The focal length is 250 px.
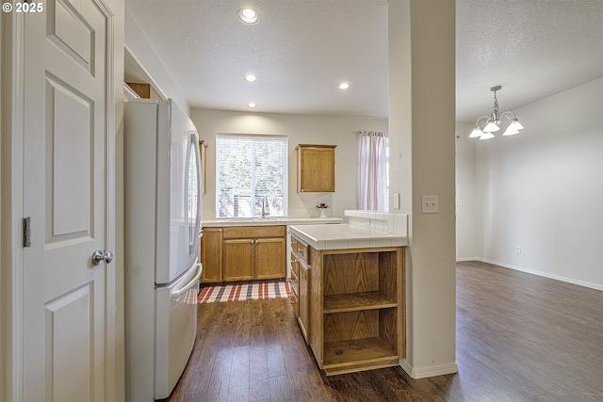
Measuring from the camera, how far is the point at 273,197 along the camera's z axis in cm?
454

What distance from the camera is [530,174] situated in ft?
13.4

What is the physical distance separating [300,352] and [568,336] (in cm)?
233

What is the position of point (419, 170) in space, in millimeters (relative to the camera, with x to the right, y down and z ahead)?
(810, -206, 1746)

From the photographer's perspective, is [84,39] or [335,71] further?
[335,71]

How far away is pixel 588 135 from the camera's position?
341cm

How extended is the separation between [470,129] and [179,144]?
17.8 ft

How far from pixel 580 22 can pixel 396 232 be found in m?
2.51

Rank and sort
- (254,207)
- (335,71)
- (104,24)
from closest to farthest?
(104,24) < (335,71) < (254,207)

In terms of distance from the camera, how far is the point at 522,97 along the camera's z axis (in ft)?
12.7

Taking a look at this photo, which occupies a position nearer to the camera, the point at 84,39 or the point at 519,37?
the point at 84,39

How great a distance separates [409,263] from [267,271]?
2.52 m

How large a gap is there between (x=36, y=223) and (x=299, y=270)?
5.70ft

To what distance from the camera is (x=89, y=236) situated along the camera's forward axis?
1.17 m

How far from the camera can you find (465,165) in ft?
16.4

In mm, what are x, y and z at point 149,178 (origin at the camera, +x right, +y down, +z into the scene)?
(-892, -133, 1494)

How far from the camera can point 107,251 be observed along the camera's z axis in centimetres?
127

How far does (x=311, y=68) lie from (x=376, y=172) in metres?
2.43

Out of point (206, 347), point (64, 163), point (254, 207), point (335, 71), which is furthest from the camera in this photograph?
point (254, 207)

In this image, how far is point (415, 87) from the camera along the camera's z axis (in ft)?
5.69

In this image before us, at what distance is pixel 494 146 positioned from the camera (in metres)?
4.71

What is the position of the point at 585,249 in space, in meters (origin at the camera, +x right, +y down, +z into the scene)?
(3.86, 0.65, 3.47)

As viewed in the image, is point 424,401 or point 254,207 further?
point 254,207
